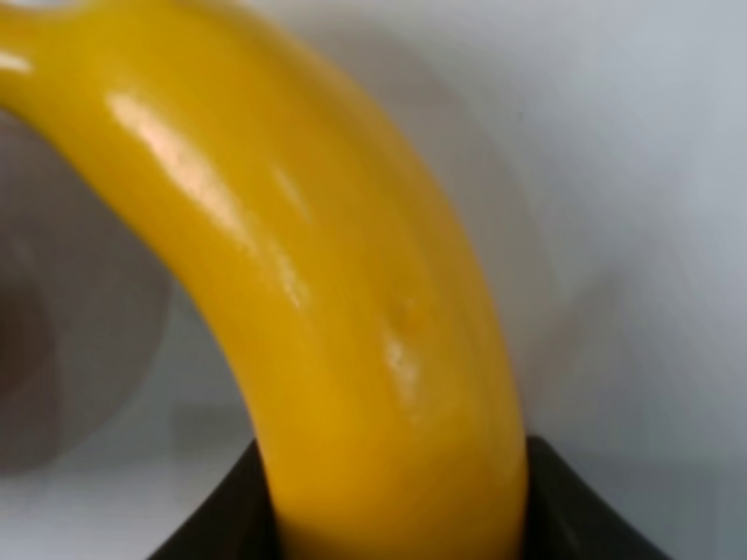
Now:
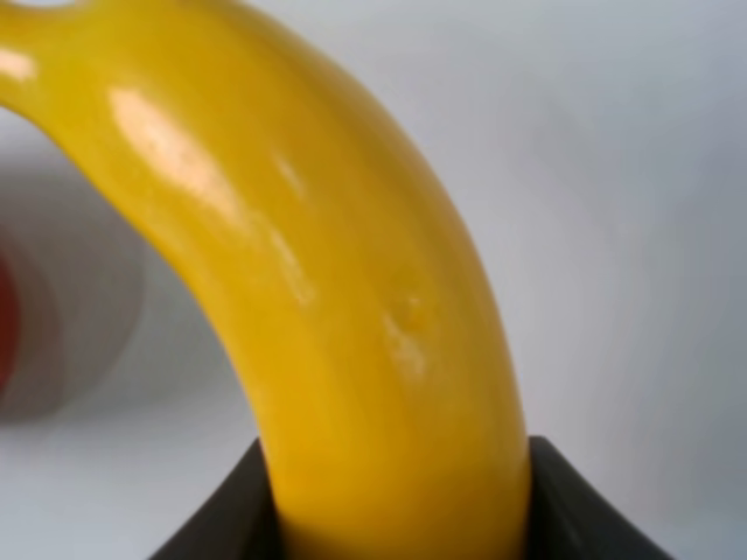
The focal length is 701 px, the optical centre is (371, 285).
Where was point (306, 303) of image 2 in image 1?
moved
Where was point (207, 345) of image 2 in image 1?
hidden
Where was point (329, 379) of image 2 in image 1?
moved
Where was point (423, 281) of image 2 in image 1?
moved
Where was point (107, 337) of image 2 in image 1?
[119, 351]
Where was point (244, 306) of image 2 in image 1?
moved
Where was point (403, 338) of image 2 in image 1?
moved
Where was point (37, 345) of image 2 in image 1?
[17, 361]
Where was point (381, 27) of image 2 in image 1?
out of view
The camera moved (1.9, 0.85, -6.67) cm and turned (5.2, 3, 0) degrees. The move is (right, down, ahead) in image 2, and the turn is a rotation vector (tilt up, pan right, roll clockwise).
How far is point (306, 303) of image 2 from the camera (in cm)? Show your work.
In image 1: it moved, so can't triangulate
Estimated depth: about 7.9 cm
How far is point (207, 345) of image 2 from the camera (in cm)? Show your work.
In image 1: hidden, so can't triangulate
Estimated depth: about 18.3 cm
